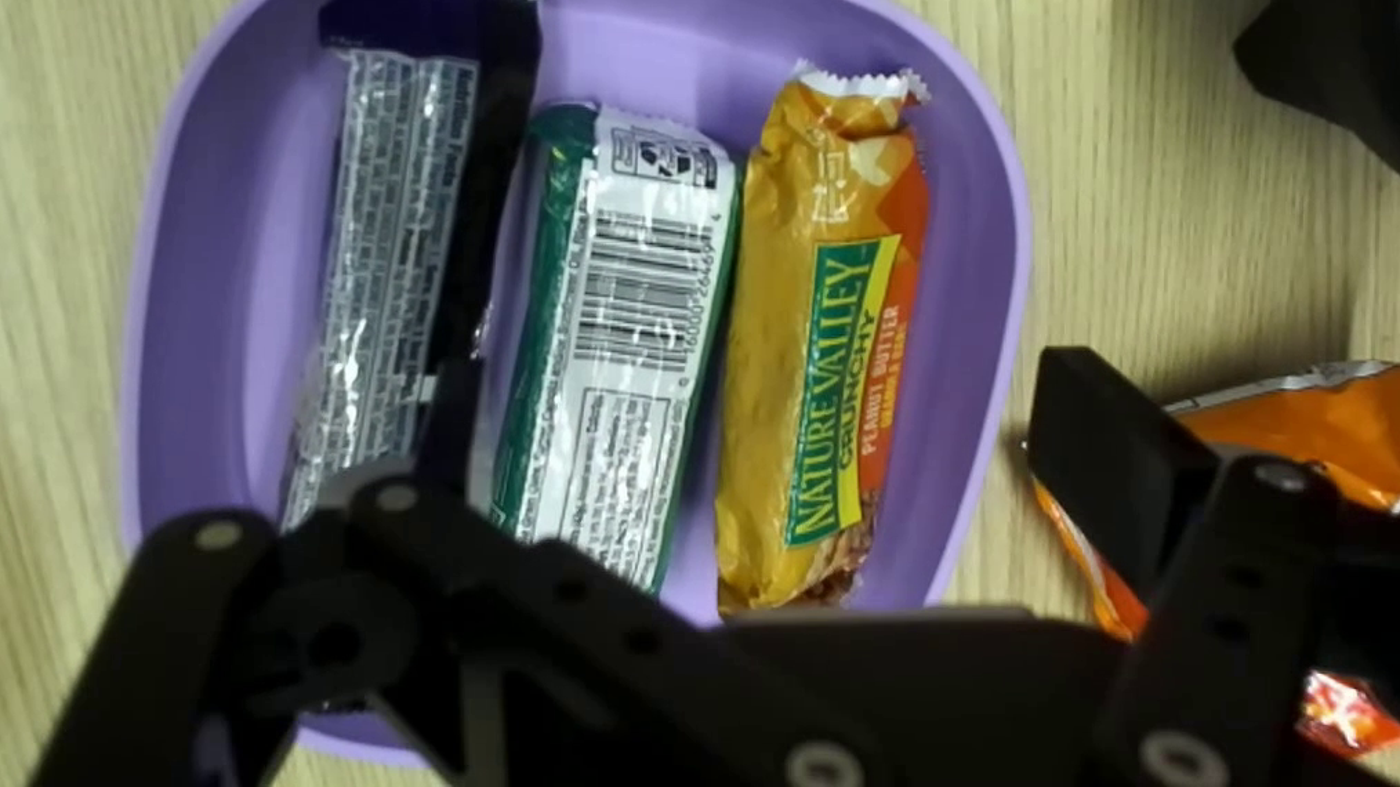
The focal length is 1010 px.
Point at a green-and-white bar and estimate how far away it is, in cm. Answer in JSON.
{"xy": [631, 332], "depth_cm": 20.8}
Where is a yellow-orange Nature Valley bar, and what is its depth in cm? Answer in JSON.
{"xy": [811, 388], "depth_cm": 20.4}
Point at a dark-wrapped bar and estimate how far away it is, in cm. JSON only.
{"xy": [412, 235], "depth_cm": 20.1}
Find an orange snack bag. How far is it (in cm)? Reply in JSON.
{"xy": [1321, 421], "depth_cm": 23.3}
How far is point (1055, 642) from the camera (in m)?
0.09
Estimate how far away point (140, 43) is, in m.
0.21
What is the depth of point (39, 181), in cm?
21.6
